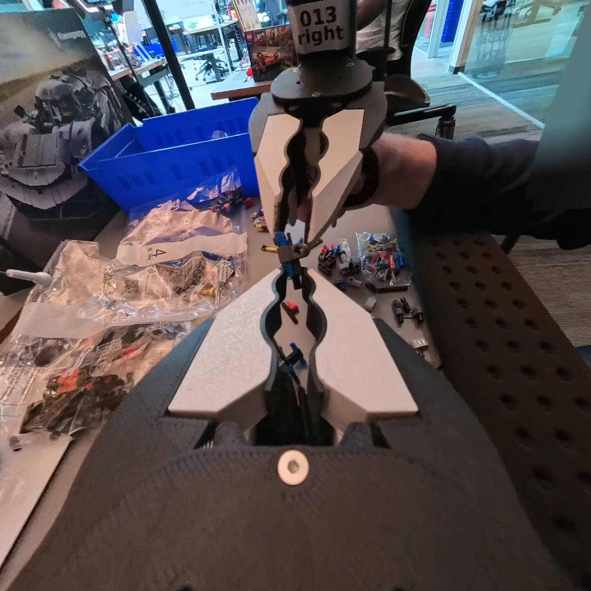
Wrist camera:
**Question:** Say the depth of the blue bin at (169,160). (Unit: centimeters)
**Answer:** 38.8 centimeters

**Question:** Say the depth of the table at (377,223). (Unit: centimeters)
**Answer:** 35.1 centimeters

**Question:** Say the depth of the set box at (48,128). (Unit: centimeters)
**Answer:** 37.3 centimeters

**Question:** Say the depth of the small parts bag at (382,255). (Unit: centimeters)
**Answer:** 30.4 centimeters

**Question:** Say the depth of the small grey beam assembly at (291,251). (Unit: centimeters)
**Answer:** 13.6 centimeters

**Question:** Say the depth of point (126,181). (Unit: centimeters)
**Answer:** 41.3 centimeters

